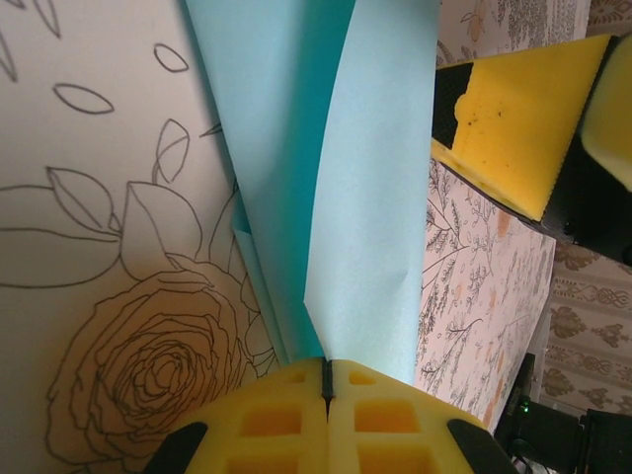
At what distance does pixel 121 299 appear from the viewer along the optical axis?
62 millimetres

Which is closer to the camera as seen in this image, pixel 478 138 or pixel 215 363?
pixel 215 363

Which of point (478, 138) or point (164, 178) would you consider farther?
point (478, 138)

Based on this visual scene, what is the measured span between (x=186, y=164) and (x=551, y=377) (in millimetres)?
870

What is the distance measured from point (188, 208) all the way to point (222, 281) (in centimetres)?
1.7

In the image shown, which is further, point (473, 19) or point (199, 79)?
point (473, 19)

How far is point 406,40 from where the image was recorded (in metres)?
0.083

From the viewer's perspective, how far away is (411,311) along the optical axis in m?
0.102

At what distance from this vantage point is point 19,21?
0.152 feet

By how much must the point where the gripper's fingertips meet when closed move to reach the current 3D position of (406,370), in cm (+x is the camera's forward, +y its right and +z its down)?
(1.4, 2.3, 0.3)

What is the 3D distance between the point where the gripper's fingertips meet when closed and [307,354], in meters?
0.009

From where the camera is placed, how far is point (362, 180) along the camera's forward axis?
8.3 centimetres

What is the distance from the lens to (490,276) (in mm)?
268

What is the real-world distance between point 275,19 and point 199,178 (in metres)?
0.031

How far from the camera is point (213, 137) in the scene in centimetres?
7.1

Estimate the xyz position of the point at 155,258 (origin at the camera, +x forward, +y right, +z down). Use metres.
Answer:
(0.065, -0.028, 0.004)

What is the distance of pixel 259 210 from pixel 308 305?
0.023 metres

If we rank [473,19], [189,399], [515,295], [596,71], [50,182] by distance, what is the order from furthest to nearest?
[515,295] → [473,19] → [596,71] → [189,399] → [50,182]

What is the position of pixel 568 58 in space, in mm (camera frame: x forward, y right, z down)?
(109, 71, -51)

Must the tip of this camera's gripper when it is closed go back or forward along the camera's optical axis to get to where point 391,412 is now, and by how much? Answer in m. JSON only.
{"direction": "back", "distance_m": 0.024}

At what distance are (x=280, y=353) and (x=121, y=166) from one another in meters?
0.058

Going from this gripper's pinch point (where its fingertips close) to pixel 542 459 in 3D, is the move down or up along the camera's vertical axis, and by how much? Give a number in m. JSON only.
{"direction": "down", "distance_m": 0.204}

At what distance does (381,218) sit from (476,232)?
0.152 meters

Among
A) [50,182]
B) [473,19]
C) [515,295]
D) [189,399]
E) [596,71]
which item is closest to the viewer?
[50,182]

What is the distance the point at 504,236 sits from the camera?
0.283 meters

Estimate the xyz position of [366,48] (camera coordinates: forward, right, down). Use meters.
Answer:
(0.077, 0.010, -0.038)

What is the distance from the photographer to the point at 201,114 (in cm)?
6.8
